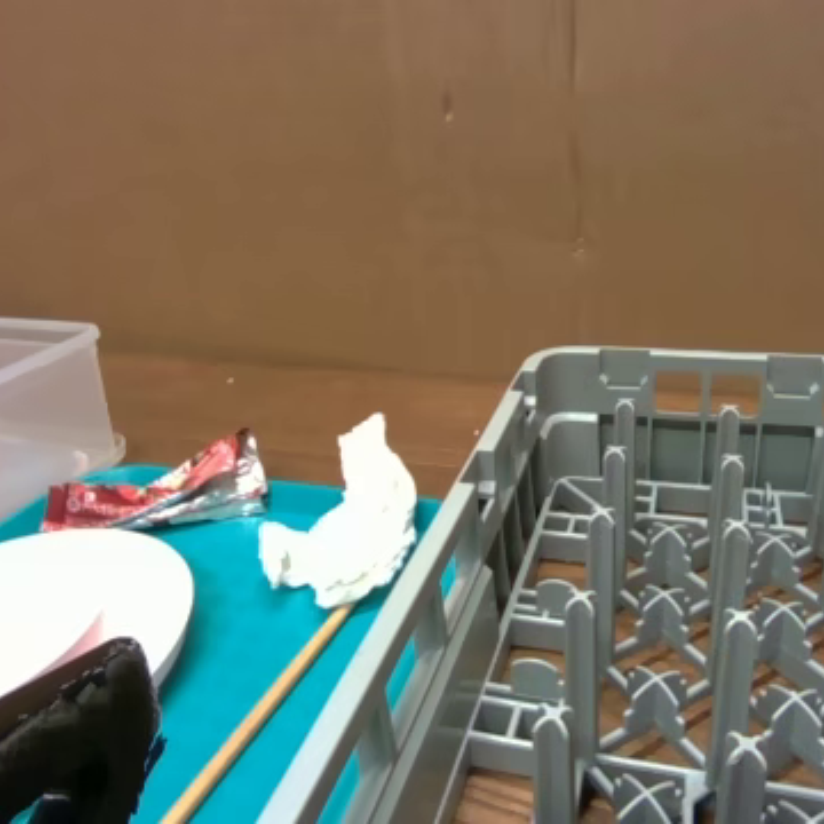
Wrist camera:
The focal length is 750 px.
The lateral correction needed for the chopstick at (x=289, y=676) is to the left.
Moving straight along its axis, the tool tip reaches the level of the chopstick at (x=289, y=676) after 18.7 cm.
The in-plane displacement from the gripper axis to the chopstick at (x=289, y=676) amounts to 10.0 cm to the left and 18.2 cm down.
